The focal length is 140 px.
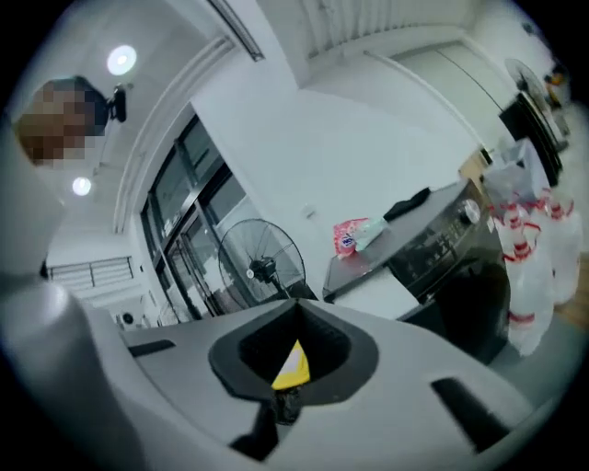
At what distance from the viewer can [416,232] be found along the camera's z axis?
298mm

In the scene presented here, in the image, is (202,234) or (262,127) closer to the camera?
(262,127)

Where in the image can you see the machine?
[433,240]

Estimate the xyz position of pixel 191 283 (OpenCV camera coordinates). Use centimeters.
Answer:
(-188.3, 94.0, 209.3)

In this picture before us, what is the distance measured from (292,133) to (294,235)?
1003 mm

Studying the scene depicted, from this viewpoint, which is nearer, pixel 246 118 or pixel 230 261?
pixel 246 118

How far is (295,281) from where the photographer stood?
1.464m

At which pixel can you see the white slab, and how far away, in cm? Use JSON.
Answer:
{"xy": [387, 285], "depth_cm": 28.1}

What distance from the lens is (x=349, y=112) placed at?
104.0cm

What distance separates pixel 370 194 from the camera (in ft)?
3.397

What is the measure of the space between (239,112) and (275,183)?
3.910 ft

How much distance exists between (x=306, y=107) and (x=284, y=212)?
3.730 feet

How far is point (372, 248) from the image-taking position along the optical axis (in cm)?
46.8

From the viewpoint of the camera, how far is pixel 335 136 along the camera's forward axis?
1.090 metres

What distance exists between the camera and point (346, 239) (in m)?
0.609

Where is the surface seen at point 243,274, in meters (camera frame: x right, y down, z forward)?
(-0.702, 0.572, 1.758)

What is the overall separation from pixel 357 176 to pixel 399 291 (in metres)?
1.057

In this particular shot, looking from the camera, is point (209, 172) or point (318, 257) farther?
point (209, 172)

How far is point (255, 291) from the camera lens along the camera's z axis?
1.712m
